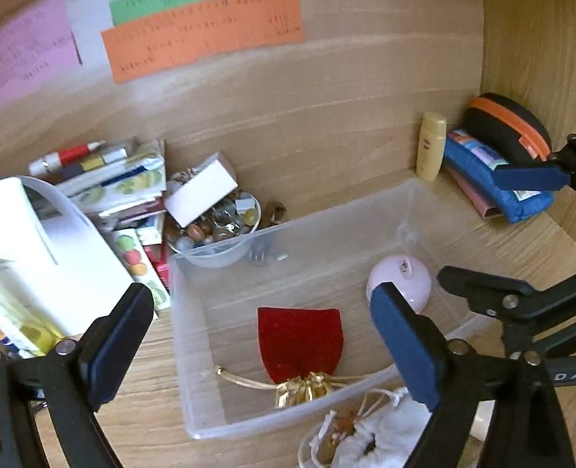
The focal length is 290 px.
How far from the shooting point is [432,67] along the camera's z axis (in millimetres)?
332

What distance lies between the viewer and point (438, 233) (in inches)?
10.55

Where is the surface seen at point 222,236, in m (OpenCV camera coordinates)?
(-0.065, 0.003, 0.286)

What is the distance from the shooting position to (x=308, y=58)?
285 mm

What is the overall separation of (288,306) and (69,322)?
0.811ft

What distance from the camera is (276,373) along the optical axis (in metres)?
0.21

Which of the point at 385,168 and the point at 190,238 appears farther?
the point at 385,168

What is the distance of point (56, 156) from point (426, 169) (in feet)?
1.57

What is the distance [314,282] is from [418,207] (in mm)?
136

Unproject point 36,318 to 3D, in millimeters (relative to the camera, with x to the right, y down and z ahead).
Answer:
(-261, 99, 215)

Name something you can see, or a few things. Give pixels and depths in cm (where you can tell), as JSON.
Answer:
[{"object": "white box", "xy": [200, 188], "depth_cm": 26.9}, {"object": "white drawstring pouch", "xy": [363, 446], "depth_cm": 13.4}, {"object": "clear plastic bin", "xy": [363, 226]}, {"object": "white bag", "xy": [384, 460]}, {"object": "yellow tube", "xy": [429, 146], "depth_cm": 36.9}, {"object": "gold tie", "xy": [304, 391]}]

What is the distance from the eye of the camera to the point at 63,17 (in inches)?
6.35

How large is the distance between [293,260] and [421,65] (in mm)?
315

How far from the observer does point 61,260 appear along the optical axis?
8.00 inches

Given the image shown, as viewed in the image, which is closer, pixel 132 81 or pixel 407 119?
pixel 132 81

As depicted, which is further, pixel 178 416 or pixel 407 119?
pixel 407 119

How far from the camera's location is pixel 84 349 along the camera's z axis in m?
0.07

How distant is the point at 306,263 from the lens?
321 mm
